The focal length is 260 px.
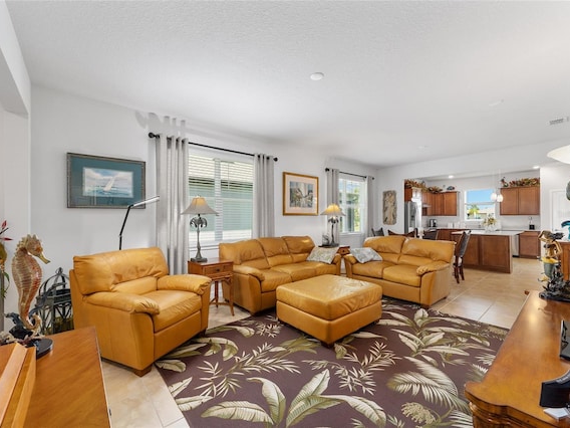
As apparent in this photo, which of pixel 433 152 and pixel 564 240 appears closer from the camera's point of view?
pixel 564 240

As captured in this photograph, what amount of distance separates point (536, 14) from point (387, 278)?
316cm

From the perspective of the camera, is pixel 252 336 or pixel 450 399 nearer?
pixel 450 399

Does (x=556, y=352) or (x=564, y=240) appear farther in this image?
(x=564, y=240)

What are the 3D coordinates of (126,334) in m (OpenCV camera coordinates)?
(-1.25, 0.95, 1.99)

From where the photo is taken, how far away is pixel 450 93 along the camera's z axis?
3.05 metres

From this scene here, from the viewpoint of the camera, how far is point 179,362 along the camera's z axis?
2.21 meters

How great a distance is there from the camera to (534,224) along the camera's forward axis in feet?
25.3

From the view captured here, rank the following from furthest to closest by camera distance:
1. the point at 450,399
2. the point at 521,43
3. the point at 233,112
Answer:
the point at 233,112
the point at 521,43
the point at 450,399

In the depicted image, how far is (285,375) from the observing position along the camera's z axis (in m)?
2.06

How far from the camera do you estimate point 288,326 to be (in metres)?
2.99

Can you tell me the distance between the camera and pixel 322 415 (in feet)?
5.43

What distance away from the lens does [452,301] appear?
12.8ft

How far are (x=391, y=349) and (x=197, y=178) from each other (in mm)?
3269

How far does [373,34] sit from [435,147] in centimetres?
395

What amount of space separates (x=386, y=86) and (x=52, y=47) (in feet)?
10.2

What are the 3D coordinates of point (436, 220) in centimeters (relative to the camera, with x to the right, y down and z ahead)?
(503, 22, 902)

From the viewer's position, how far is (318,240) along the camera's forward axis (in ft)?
18.7

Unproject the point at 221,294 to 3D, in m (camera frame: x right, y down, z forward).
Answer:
(-1.01, 1.26, 4.01)

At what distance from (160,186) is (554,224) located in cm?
900

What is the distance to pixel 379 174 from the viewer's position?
7.45m

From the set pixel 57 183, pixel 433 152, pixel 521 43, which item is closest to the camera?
pixel 521 43

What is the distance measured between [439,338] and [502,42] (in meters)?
2.68
